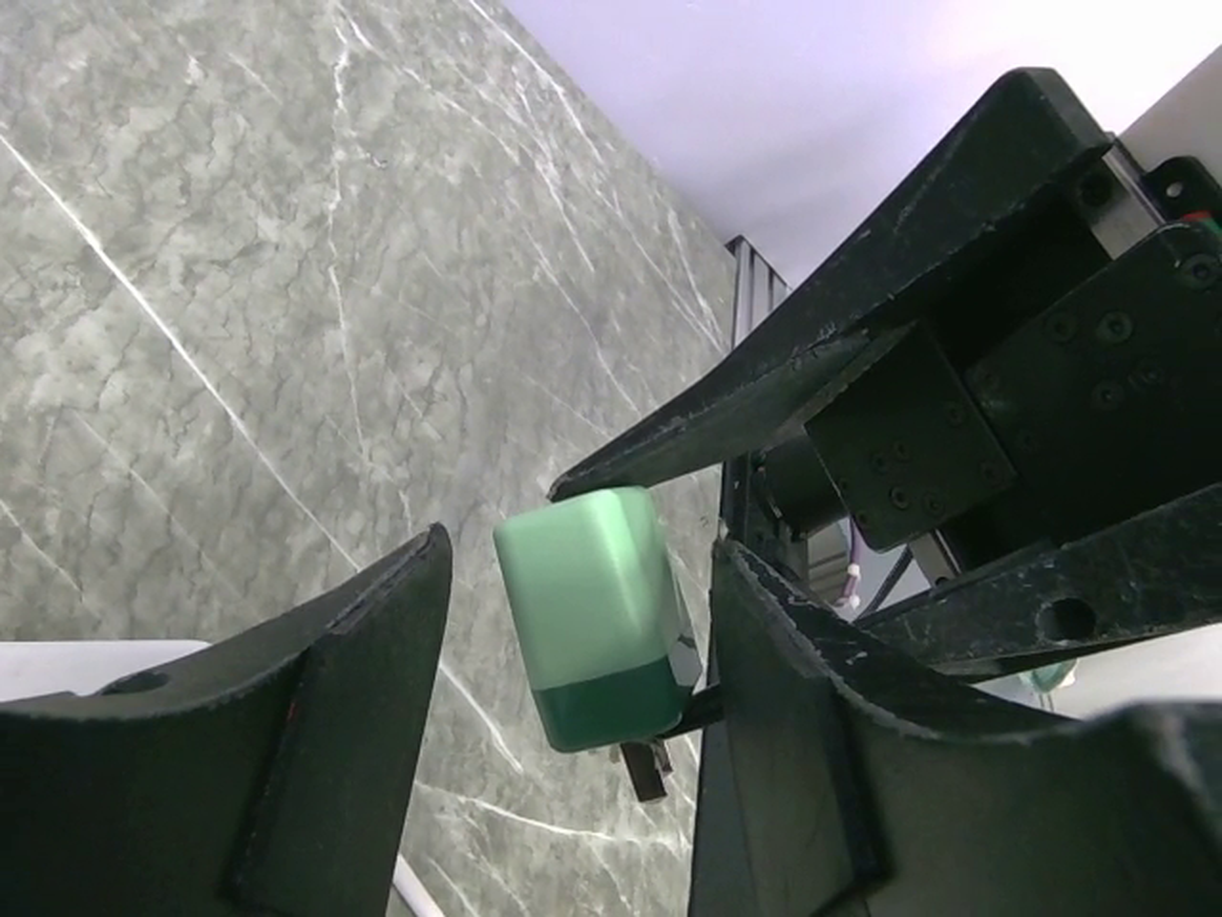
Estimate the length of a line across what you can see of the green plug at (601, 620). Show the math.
Real size: about 4.4 cm
Opposite edges: (569, 500), (633, 740)
Size in pixels = sqrt((633 - 569)^2 + (740 - 500)^2) = 248 px
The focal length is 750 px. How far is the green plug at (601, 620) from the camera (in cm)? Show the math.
Distance = focal length * real size / size in pixels = 750 * 4.4 / 248 = 13.3 cm
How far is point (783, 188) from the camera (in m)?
0.657
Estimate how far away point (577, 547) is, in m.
0.134
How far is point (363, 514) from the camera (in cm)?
28.7
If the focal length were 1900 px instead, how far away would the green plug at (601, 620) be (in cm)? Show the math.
Distance = focal length * real size / size in pixels = 1900 * 4.4 / 248 = 33.7 cm
